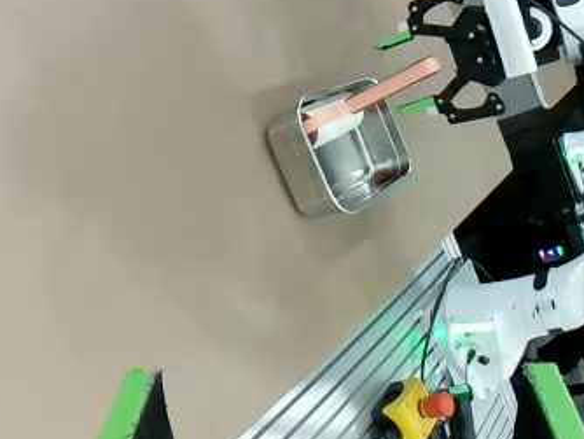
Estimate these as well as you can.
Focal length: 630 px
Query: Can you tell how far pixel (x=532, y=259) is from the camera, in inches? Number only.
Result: 96.3
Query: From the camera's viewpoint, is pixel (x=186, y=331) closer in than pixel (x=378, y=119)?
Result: Yes.
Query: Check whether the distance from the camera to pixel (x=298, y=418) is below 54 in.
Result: Yes.
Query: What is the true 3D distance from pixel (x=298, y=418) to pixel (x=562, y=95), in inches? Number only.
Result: 70.0
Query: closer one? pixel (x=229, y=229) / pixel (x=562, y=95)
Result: pixel (x=229, y=229)
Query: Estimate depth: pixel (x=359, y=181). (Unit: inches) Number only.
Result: 29.3
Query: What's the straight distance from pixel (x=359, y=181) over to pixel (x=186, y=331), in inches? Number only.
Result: 12.6
